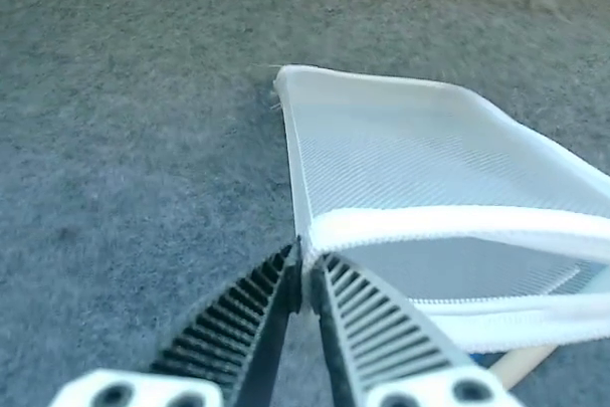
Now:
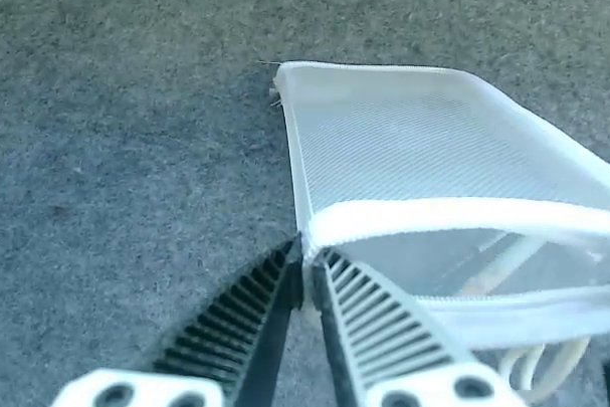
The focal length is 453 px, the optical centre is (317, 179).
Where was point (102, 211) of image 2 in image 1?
[110, 238]
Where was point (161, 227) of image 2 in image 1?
[172, 257]
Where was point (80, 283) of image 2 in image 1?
[70, 314]
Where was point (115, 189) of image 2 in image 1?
[129, 216]
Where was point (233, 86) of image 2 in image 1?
[265, 128]
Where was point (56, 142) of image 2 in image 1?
[79, 170]
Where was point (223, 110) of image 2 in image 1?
[253, 147]
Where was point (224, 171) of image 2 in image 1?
[248, 203]
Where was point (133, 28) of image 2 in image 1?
[175, 78]
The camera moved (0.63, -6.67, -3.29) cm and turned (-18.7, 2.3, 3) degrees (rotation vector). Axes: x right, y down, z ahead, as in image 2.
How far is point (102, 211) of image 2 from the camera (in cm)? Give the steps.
In image 1: (110, 238)
Lens distortion: small
Corrected for the turn = (110, 238) rotated by (18.7, -2.3, -3) degrees = (85, 100)
Parallax in y = 100 - 211 = -111 px
Pixels from centre = 100 - 179 = -79 px
Depth = (focal length * move down - pixels from centre * move ahead) / parallax = (453 * (-6.67) - (-79) * (-3.29)) / (-111) = (-3021.51 - 259.91) / (-111) = -3281.42 / (-111) = 29.6 cm
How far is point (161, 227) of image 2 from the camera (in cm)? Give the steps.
In image 1: (172, 257)
Lens distortion: small
Corrected for the turn = (172, 257) rotated by (18.7, -2.3, -3) degrees = (153, 116)
Parallax in y = 116 - 227 = -111 px
Pixels from centre = 116 - 179 = -63 px
Depth = (focal length * move down - pixels from centre * move ahead) / parallax = (453 * (-6.67) - (-63) * (-3.29)) / (-111) = (-3021.51 - 207.27) / (-111) = -3228.78 / (-111) = 29.1 cm
